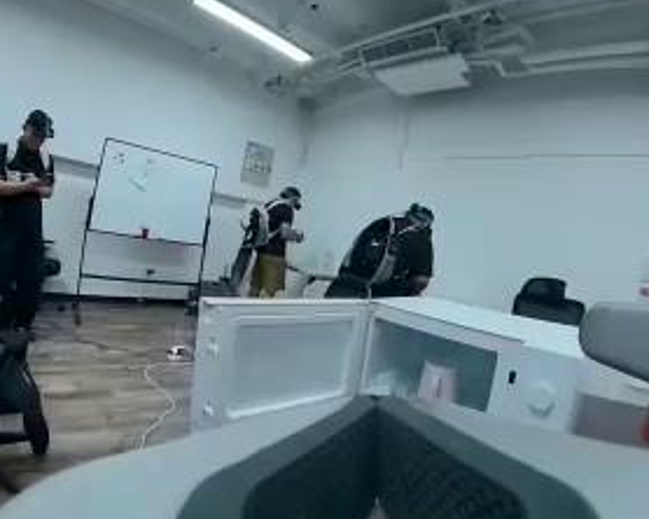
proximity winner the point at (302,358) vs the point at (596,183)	The point at (302,358).
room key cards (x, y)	No room key cards in this image.
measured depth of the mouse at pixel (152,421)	Not in the image.
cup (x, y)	(435,382)
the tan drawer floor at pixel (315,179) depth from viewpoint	Can't see any tan drawer floor.
